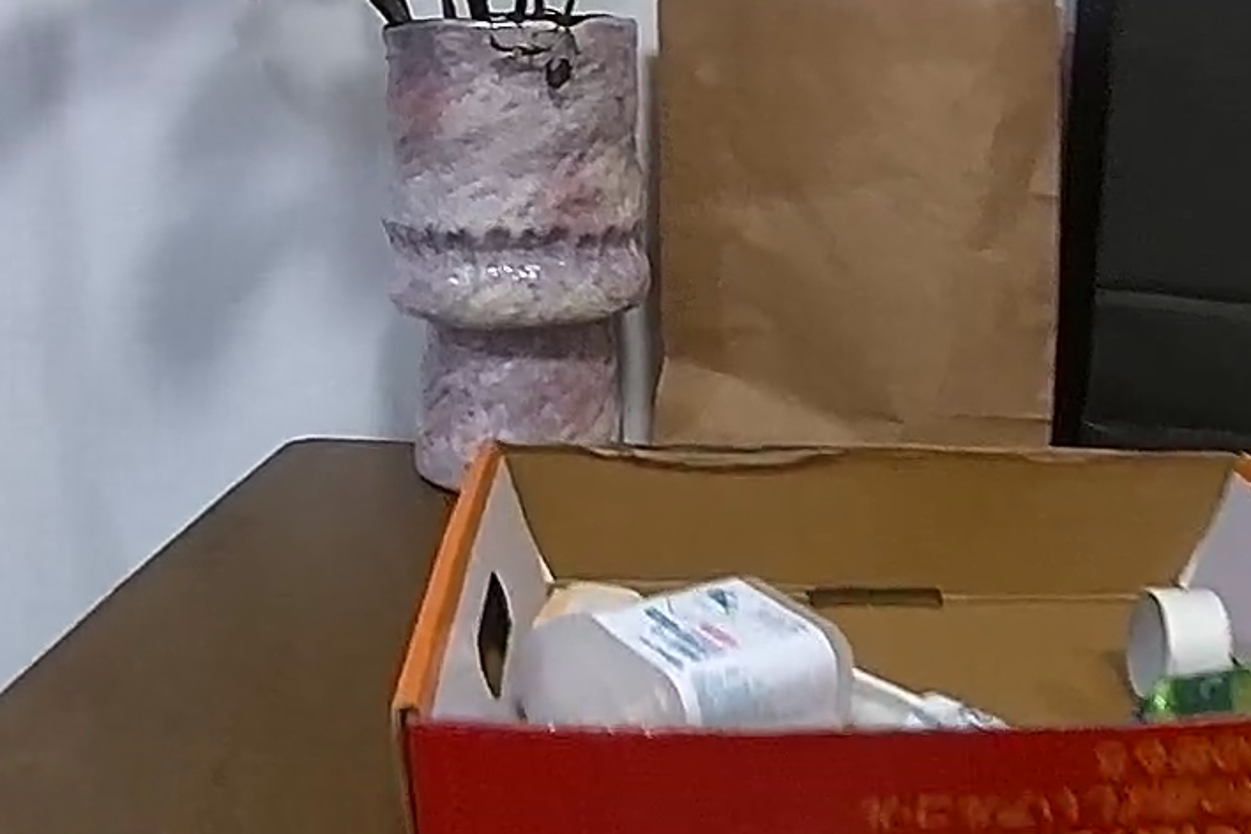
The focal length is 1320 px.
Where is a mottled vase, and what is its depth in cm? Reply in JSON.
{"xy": [518, 209], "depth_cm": 60.2}
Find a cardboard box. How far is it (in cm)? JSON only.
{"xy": [979, 575], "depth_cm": 55.6}
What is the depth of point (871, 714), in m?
0.412
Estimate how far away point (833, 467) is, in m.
0.539
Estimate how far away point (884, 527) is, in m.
0.549
